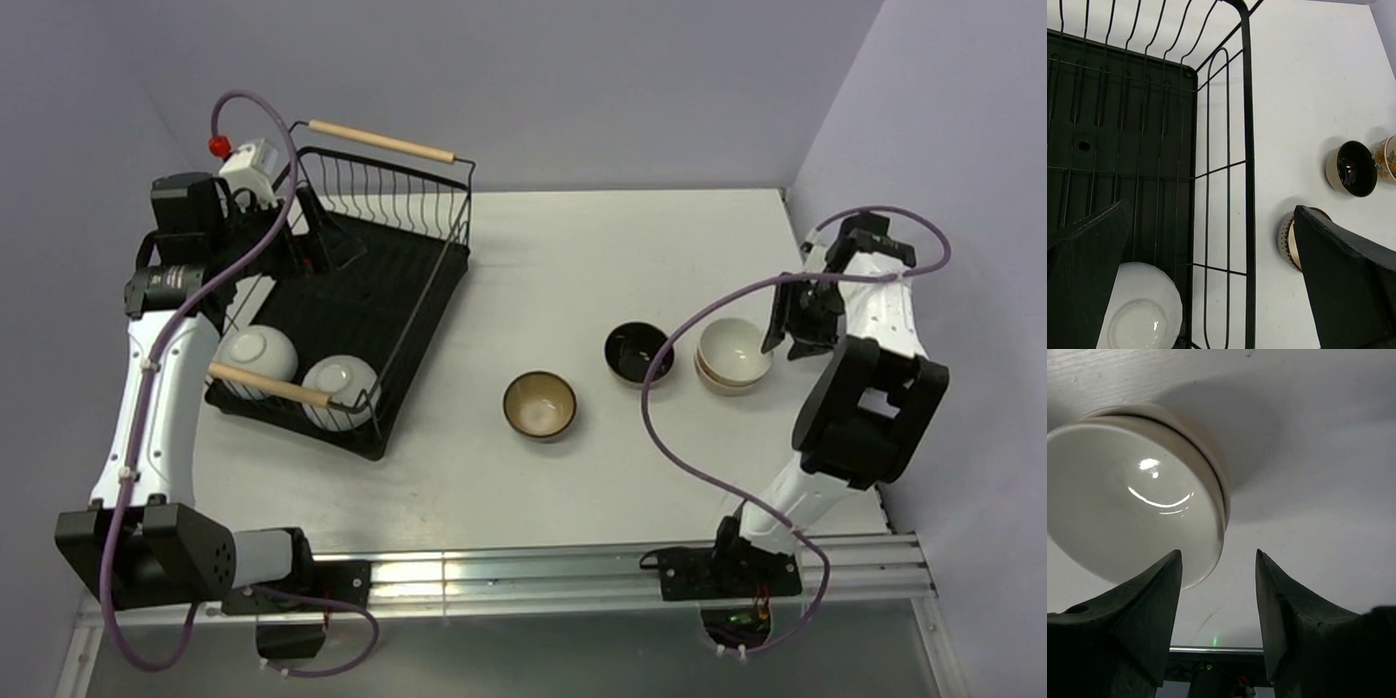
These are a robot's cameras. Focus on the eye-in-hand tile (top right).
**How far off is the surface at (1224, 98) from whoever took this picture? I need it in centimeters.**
It's roughly 51.3 cm from the lens.

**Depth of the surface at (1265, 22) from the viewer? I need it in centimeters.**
The surface at (1265, 22) sits about 59.6 cm away.

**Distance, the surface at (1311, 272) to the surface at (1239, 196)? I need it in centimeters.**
I get 37.0 cm.

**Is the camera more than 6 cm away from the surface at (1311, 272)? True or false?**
true

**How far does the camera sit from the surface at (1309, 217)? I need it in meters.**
The camera is 0.126 m from the surface at (1309, 217).

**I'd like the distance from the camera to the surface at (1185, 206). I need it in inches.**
It's 16.4 in away.

